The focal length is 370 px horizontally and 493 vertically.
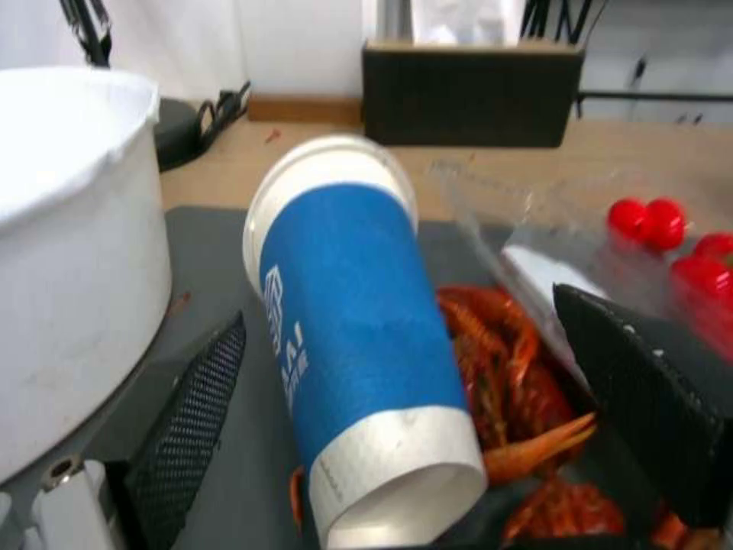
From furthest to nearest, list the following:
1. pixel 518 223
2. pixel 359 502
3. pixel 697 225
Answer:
pixel 697 225
pixel 518 223
pixel 359 502

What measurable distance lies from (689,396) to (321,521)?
0.09 m

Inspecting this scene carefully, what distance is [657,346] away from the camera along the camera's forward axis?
81 mm

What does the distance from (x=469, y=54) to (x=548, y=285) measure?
0.827ft

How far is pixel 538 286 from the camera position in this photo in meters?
0.18

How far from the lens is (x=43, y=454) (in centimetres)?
17.0

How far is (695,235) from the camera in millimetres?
288

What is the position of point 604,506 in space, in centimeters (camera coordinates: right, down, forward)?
(8.2, 5.8, 12.5)

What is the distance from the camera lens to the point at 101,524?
0.06 meters

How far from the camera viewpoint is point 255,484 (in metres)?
0.16

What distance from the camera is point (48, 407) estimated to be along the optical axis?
0.16 metres

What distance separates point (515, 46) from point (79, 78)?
0.39 meters

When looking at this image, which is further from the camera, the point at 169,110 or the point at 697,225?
the point at 169,110

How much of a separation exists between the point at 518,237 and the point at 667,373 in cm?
15.2

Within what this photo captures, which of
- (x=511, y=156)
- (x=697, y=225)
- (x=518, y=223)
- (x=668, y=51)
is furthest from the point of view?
(x=668, y=51)

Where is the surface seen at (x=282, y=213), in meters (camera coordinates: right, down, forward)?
(-0.034, -0.021, 0.153)

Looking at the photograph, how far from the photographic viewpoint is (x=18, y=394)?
0.15 m

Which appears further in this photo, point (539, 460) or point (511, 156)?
point (511, 156)

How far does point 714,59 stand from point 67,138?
3045 millimetres

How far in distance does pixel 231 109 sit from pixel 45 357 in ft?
1.18

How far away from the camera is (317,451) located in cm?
11.2

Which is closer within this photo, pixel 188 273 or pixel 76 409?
pixel 76 409

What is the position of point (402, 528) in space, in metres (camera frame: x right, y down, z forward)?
(0.012, 0.061, 0.120)
